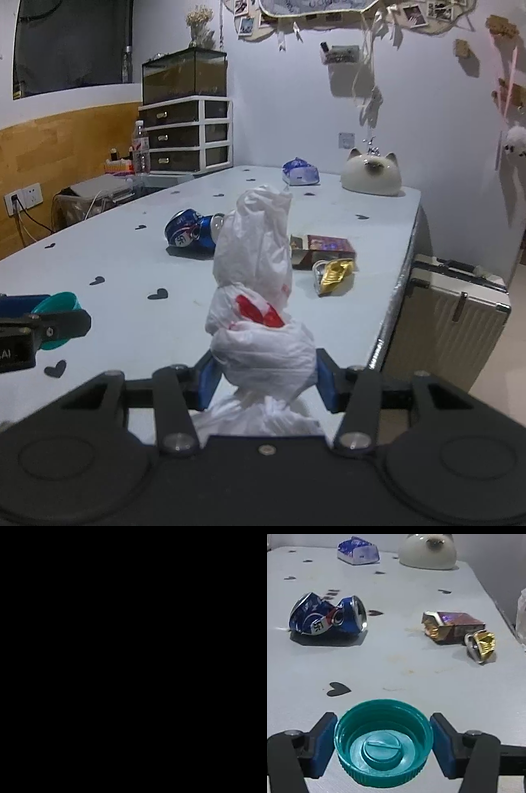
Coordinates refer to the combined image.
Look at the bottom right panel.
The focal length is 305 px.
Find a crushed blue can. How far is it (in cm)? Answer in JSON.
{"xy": [327, 617], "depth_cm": 40.4}
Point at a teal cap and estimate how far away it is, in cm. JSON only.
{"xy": [383, 744], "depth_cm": 13.1}
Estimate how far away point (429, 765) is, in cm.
24.0
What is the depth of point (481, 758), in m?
0.08
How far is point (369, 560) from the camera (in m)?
0.85
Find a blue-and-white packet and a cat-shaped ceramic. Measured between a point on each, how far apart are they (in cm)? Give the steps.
Blue-and-white packet: pixel (358, 550), depth: about 83.0 cm
Cat-shaped ceramic: pixel (428, 549), depth: about 83.4 cm
Difference in the image plane: about 20.0 cm
Depth difference = 83.4 - 83.0 = 0.4 cm
Straight-line distance = sqrt(difference in the image plane^2 + depth difference^2) = sqrt(20.0^2 + 0.4^2) = 20.0 cm
